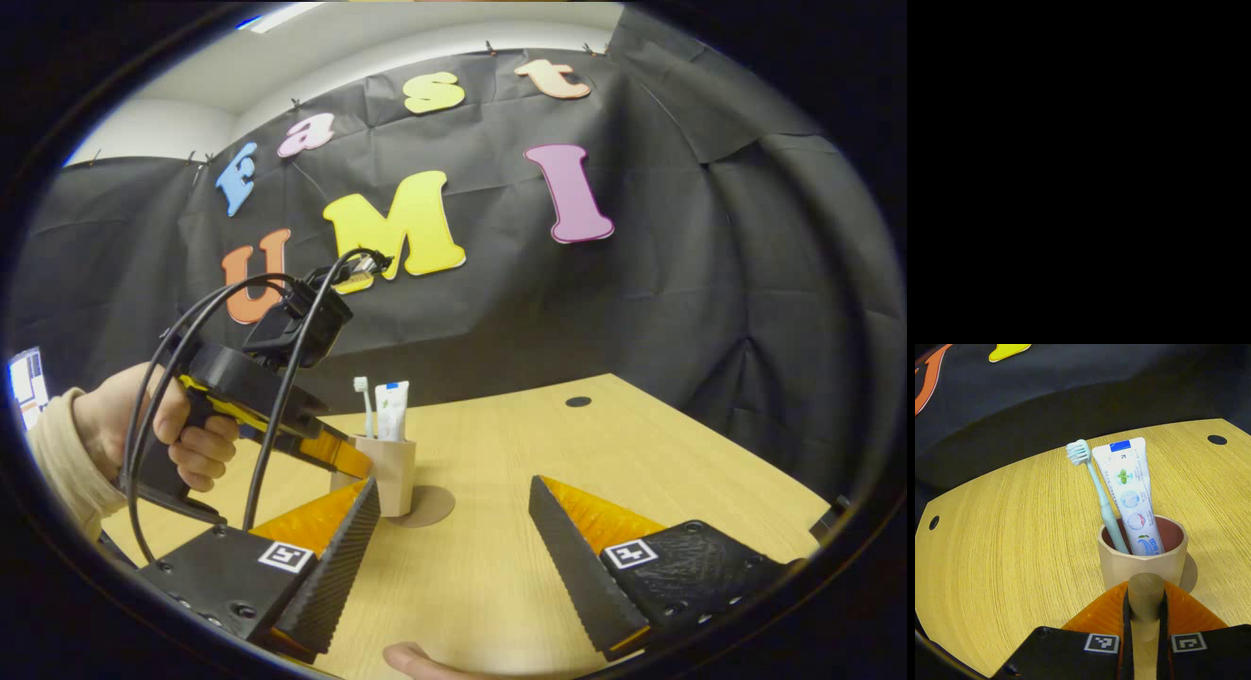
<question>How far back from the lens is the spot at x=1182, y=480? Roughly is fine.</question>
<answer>0.37 meters</answer>
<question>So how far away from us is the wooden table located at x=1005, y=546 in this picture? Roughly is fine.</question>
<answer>0.40 meters</answer>
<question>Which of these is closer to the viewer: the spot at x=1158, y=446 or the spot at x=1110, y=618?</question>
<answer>the spot at x=1110, y=618</answer>
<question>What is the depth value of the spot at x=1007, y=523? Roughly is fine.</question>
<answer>0.44 meters</answer>
